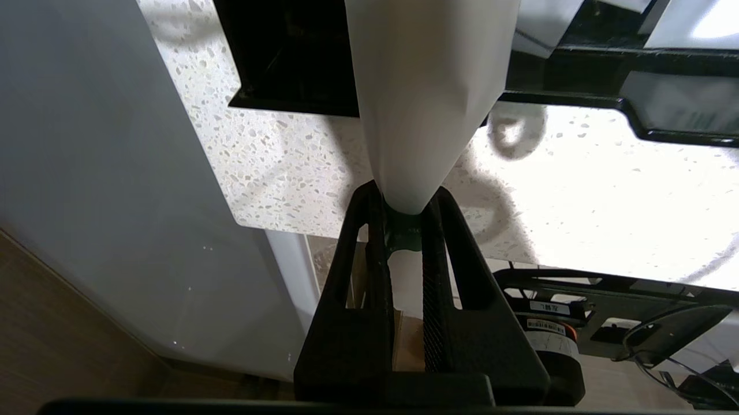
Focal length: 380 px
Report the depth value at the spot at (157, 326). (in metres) 1.334m or so.
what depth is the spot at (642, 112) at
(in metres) The depth is 0.110m.
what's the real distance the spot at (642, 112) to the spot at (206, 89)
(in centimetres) Close to 18.1cm.
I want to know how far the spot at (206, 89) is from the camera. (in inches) That's 7.4in.
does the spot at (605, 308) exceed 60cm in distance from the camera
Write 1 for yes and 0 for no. 0
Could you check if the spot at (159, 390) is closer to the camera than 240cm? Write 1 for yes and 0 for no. 1
